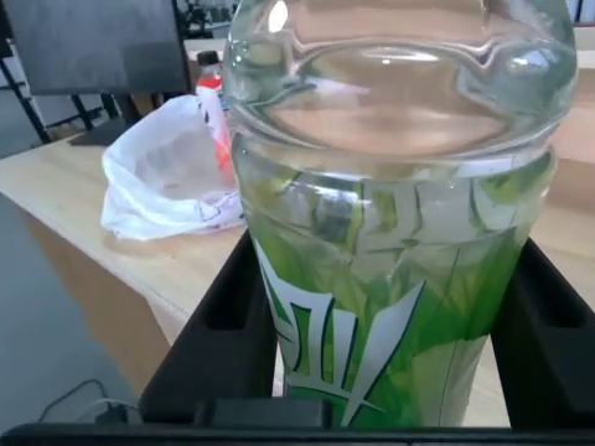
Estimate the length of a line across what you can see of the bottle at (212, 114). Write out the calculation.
Real span ≈ 17.7 cm
Edge pixels: (203, 51), (221, 171)
Span in the image = sqrt((221 - 203)^2 + (171 - 51)^2) = 121 px
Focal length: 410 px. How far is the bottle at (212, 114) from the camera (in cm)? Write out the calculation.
Depth = focal length * real span / span in the image = 410 * 17.7 / 121 = 60.0 cm
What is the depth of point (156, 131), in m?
0.665
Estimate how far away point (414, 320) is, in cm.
8.3
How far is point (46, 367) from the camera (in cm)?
151.3
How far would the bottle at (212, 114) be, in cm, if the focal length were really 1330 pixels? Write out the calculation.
Depth = focal length * real span / span in the image = 1330 * 17.7 / 121 = 194.6 cm
